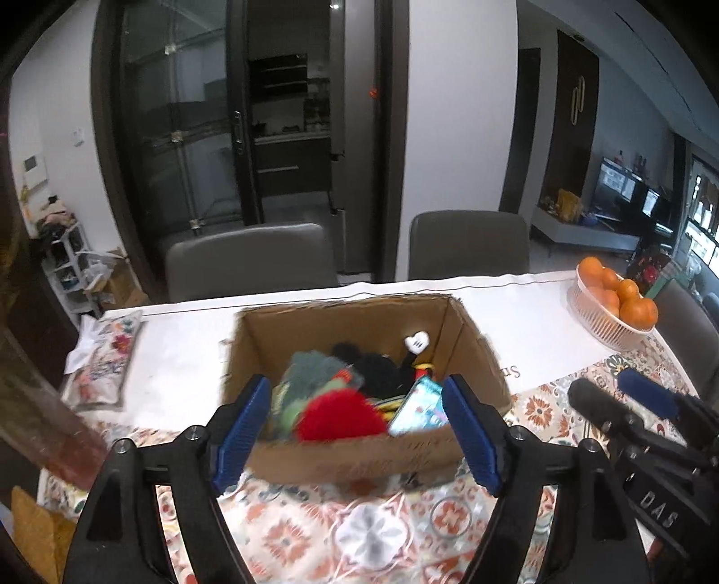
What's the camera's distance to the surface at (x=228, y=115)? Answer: approximately 0.94 m
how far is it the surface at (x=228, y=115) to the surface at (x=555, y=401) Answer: approximately 1.48 m
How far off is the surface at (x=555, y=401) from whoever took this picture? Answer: approximately 0.33 m
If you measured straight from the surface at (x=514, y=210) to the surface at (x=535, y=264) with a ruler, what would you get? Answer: approximately 0.88 m
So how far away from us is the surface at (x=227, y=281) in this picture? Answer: approximately 0.53 m
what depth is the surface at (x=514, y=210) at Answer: approximately 2.53 m
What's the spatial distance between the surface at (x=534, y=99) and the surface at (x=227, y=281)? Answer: approximately 3.05 m
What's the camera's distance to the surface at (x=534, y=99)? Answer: approximately 1.70 m
